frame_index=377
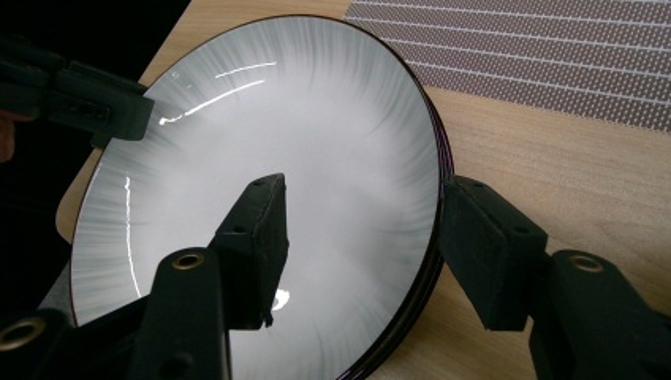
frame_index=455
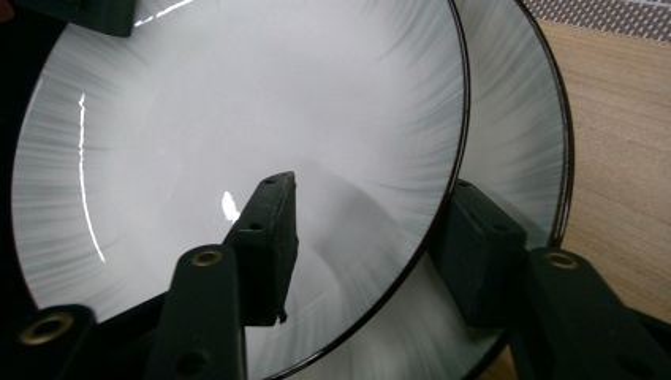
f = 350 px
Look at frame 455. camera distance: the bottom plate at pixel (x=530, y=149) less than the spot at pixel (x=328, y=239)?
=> yes
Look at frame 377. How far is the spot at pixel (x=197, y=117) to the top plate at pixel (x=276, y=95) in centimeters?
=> 4.9 cm
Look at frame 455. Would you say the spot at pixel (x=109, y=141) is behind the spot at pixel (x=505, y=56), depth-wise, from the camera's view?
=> yes
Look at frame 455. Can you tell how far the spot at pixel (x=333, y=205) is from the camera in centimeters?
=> 11.9 cm
